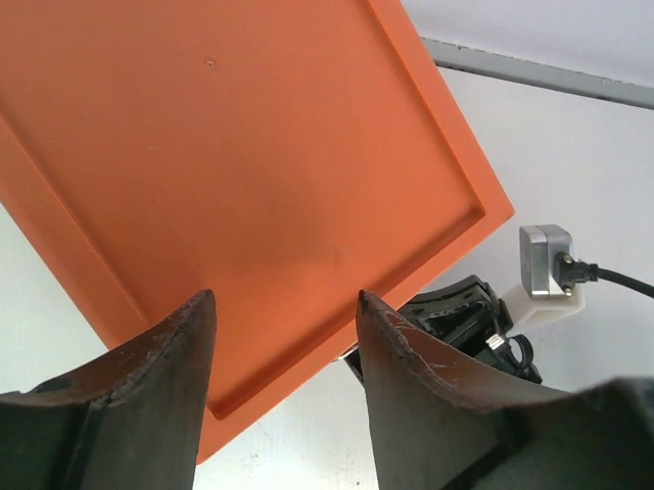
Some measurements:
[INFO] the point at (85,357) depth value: 32.2 cm.
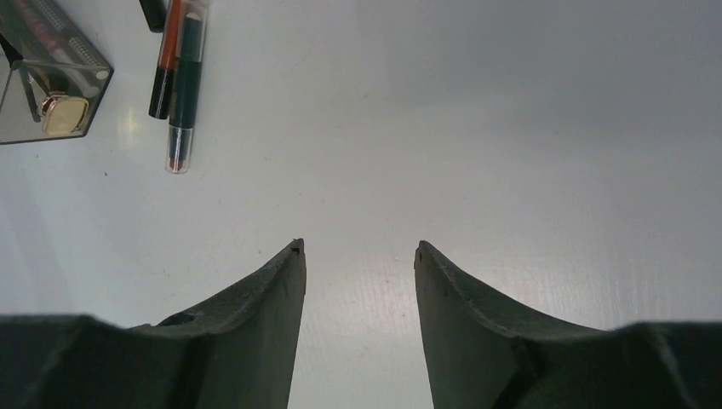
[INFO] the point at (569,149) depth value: 18.6 cm.
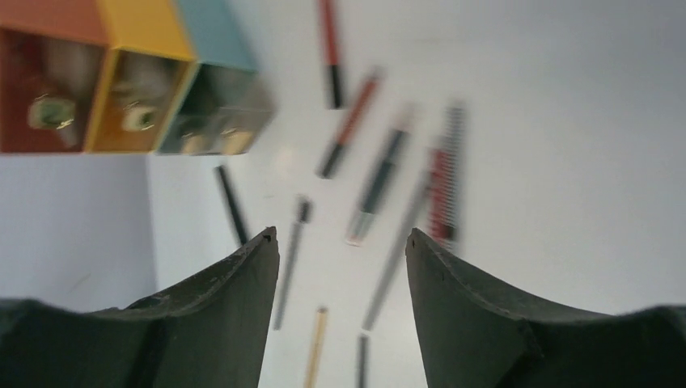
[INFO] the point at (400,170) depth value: 28.5 cm.
